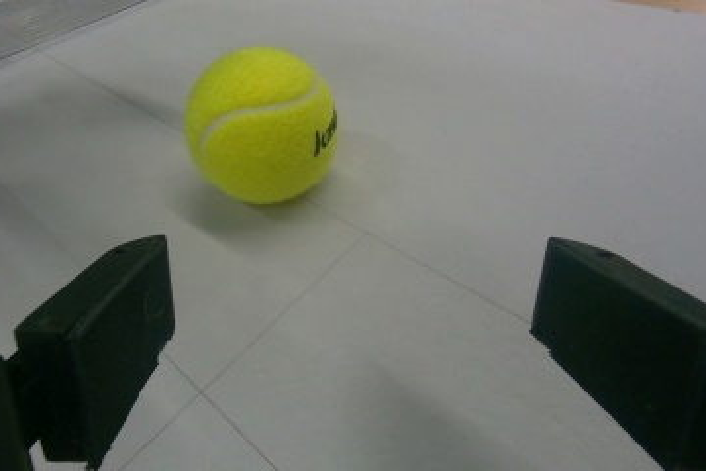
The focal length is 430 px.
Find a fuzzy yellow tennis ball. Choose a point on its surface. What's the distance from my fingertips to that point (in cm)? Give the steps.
Where the fingertips would meet: pixel (346, 260), depth ≈ 11.2 cm
Fuzzy yellow tennis ball: pixel (263, 132), depth ≈ 16.0 cm
Forward = object depth - fingertip depth = 16.0 - 11.2 = 4.8 cm
Right of the fingertips ≈ -2.7 cm
Down from the fingertips ≈ -4.5 cm
Distance = √(forward² + right² + down²) = √(4.8² + (-2.7)² + (-4.5)²) = 7.1 cm
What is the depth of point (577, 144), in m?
0.215
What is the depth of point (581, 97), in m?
0.242
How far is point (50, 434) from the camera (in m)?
0.063
